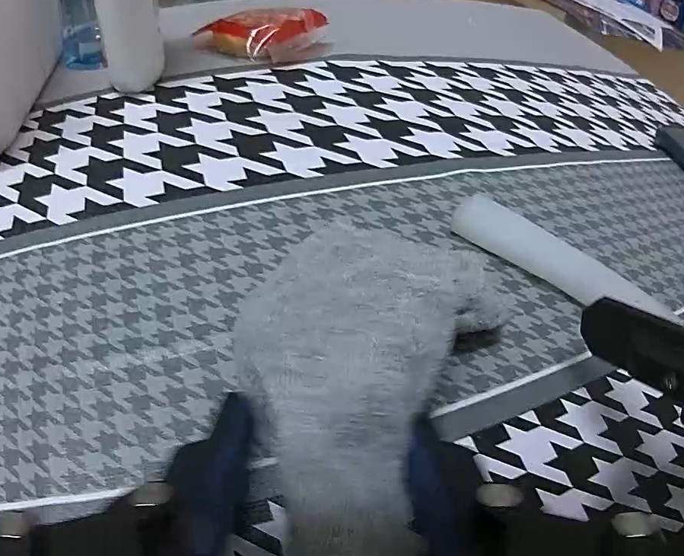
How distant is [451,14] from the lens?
39.6 centimetres

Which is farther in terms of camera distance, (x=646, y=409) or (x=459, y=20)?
(x=459, y=20)

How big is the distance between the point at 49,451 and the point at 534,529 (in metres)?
0.126

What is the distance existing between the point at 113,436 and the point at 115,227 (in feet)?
0.289

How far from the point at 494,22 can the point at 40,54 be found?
399 millimetres

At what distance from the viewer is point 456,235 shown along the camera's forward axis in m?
0.185

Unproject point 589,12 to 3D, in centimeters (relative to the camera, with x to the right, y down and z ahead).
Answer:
(37.5, -39.7, 55.0)

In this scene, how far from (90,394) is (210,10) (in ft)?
1.136

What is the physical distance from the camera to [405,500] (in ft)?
0.334

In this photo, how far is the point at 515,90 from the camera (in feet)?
0.955

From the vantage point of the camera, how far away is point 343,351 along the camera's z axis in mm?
117

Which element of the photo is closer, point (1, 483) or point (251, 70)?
point (1, 483)

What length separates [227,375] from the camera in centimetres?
13.6

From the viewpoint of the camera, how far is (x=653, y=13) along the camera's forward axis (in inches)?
29.30

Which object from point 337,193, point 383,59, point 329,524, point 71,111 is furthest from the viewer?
point 383,59

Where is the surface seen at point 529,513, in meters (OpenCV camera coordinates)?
(0.034, 0.042, 0.072)

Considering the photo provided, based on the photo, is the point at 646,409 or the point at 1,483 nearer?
the point at 1,483

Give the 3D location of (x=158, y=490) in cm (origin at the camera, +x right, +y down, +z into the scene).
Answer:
(-3.4, 4.0, 7.8)

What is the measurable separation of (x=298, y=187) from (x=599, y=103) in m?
0.264

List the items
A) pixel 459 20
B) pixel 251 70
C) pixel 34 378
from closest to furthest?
pixel 34 378, pixel 251 70, pixel 459 20

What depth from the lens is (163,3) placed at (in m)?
2.465

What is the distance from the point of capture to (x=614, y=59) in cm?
40.3

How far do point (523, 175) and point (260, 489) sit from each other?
0.620ft
